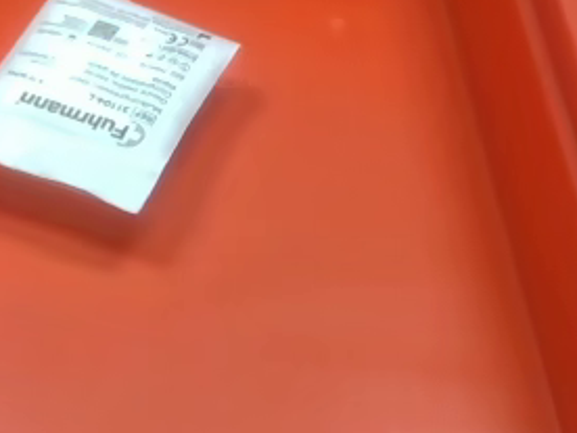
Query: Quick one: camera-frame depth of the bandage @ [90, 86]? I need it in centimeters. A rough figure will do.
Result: 40 cm
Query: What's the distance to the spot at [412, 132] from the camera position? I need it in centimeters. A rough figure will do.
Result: 44 cm
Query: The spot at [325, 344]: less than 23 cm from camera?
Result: nope
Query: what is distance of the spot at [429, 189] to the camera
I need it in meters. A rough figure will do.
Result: 0.42 m
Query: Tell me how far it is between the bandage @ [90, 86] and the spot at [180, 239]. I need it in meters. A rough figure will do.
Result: 0.05 m
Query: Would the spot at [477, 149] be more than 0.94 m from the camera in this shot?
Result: nope
